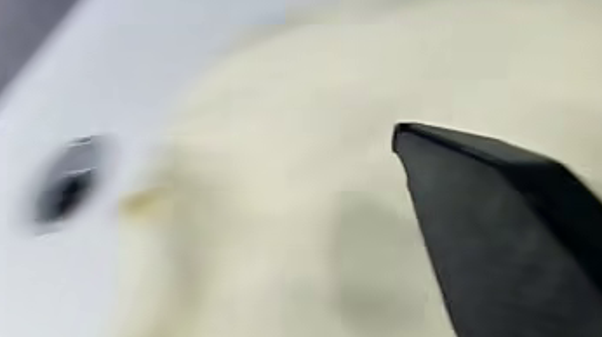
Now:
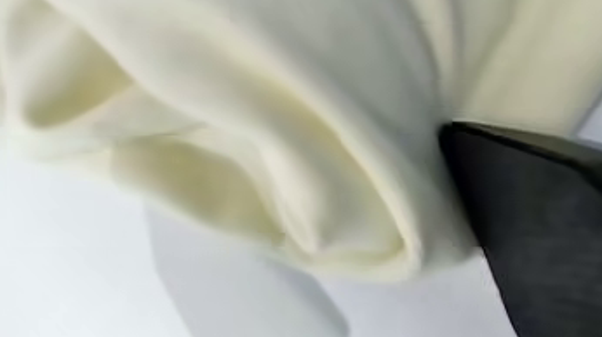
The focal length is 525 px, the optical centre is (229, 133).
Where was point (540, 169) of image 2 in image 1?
on the gripper
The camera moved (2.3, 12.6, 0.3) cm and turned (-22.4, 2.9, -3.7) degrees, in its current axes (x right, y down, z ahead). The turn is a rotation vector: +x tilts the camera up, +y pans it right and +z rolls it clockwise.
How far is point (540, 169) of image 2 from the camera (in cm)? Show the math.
Same point in image 1: it moves with the camera, so can't triangulate
Depth by eye ≈ 6.9 cm
